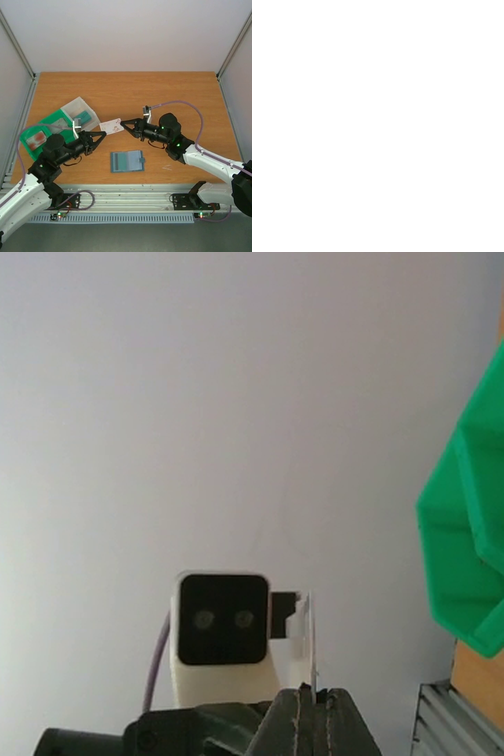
I want to know how far the green plastic tray at <486, 557> is from the point at <455, 270>. I need it in centimetres. Leave out the unit.
Answer:
42.5
Say the depth of the green plastic tray at <486, 557>. I need it in centimetres. Leave out the unit.
Answer:
41.2
What is the depth value of the point at <203, 338> (centimetres)? Leave out the unit.
Answer:
65.9
